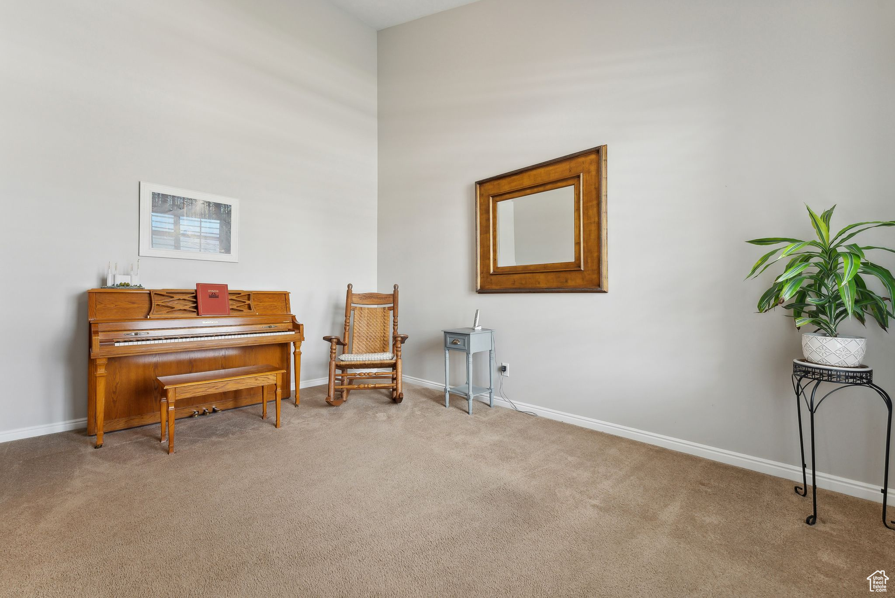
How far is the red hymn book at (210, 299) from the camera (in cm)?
324.4
